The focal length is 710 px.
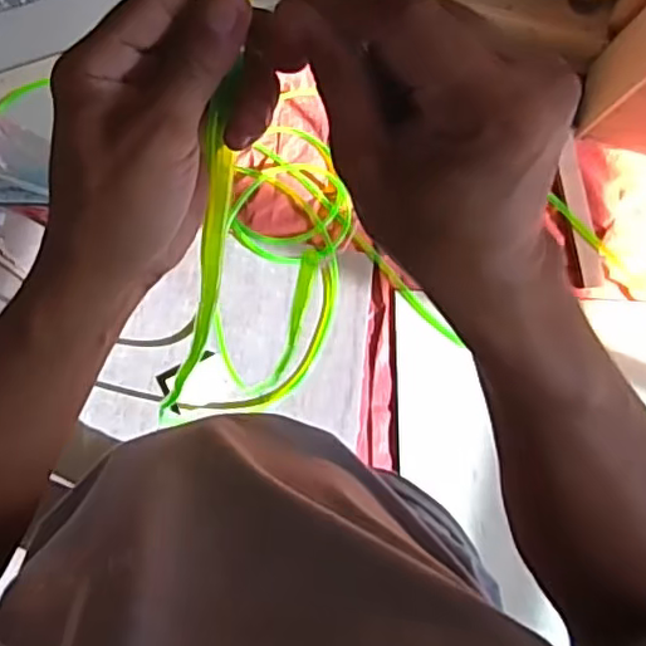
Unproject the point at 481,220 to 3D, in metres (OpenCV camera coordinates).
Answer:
(0.048, -0.034, 0.232)

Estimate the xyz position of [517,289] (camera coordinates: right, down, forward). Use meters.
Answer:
(0.065, -0.014, 0.264)

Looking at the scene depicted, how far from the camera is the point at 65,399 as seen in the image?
29.7 centimetres

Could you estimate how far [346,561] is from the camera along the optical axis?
12.69 inches

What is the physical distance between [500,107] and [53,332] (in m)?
0.175

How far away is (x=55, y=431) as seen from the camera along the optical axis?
0.307 meters

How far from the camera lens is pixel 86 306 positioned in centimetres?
25.8

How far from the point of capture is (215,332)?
1363mm

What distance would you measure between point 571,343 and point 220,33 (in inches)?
6.89

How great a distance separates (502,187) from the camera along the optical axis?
22.0 centimetres

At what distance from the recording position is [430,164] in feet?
0.734

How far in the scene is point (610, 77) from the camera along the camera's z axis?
1.500 m

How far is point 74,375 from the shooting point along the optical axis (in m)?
0.291

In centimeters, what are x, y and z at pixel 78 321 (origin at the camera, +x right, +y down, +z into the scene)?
(-9.3, -0.1, 26.4)
